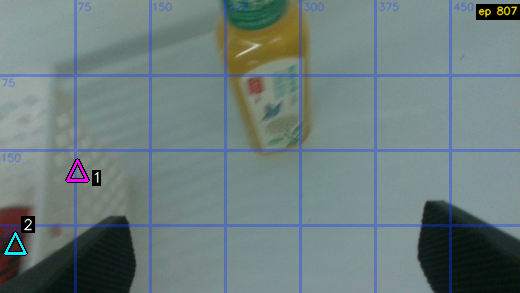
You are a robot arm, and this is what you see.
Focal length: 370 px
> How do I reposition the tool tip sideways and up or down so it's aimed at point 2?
17 cm left and 8 cm down.
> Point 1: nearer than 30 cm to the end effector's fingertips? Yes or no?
Yes.
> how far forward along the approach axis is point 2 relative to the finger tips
11 cm.
